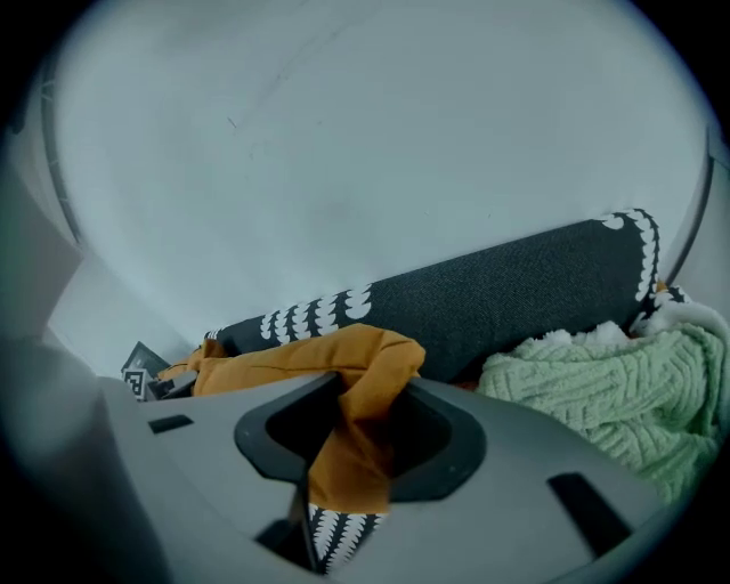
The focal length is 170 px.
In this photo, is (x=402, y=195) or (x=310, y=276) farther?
(x=310, y=276)

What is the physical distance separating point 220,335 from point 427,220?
0.736 metres

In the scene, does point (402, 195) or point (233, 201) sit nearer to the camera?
point (402, 195)

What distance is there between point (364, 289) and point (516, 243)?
219mm

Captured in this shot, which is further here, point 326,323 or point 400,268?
point 326,323

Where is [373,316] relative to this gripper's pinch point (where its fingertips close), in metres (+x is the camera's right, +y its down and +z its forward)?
(0.019, -0.015, 0.134)

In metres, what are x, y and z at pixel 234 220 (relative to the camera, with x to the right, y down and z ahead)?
(-0.212, -0.111, 0.231)

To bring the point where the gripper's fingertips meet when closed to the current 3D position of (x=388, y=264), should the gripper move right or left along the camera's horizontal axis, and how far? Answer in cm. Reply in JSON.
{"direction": "right", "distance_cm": 4.1}

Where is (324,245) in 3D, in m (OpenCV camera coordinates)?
(-0.059, -0.063, 0.244)

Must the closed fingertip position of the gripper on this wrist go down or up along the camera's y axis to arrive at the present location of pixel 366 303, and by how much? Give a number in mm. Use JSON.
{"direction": "up", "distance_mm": 32}

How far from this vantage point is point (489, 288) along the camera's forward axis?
0.181 meters

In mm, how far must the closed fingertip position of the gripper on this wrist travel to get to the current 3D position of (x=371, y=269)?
175

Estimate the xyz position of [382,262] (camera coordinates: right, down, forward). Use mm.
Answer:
(26, -38, 247)

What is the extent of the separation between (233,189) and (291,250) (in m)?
0.127

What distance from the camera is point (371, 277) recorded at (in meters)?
0.270

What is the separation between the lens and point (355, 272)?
268 mm

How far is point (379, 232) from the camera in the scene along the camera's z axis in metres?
0.215

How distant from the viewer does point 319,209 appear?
0.671 ft

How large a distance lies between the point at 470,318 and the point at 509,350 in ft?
0.248

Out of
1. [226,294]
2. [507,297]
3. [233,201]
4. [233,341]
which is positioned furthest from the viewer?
[233,341]

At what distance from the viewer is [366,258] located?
0.247 meters

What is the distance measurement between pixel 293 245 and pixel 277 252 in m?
0.038

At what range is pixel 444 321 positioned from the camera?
0.207 metres

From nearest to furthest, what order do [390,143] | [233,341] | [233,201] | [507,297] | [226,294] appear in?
[390,143], [507,297], [233,201], [226,294], [233,341]

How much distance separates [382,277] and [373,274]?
0.015 m

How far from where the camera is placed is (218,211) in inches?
8.70

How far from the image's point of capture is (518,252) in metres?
0.165
